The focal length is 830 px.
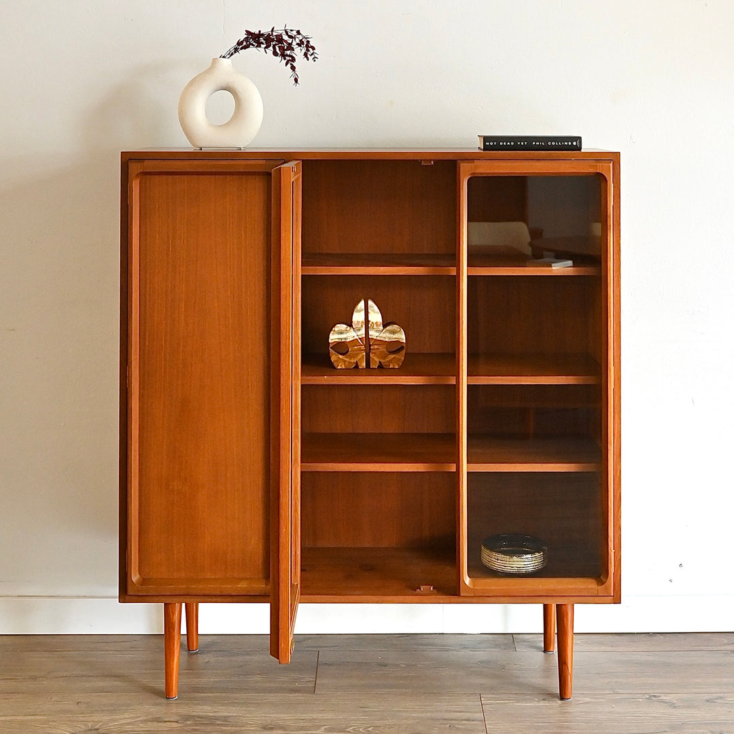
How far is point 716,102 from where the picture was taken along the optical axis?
7.57ft

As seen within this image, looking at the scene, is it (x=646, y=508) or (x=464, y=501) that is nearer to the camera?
(x=464, y=501)

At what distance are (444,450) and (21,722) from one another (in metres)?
1.21

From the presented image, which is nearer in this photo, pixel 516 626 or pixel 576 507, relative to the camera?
pixel 576 507

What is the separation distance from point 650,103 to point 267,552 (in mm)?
1588

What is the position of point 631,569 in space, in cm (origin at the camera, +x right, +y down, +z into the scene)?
(77, 59, 242)

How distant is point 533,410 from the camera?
80.5 inches

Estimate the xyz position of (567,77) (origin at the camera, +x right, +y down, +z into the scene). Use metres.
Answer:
(0.56, -0.80, 2.30)

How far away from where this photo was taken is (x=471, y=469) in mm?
2025

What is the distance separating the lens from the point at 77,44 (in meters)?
2.30

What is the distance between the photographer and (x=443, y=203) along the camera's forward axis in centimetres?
229

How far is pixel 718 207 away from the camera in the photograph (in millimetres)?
2332

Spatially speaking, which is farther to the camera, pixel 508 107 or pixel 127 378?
pixel 508 107

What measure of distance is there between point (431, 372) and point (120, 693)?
1.12m

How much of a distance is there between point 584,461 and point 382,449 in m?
0.51

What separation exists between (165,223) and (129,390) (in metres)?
0.38

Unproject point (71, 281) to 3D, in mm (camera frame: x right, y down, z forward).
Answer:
(-835, -243, 2355)

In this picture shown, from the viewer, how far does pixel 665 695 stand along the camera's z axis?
2.07m

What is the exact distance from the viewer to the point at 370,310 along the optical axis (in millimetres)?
2189

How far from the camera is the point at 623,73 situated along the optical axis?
2301 millimetres

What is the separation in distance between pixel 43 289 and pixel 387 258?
3.24 ft
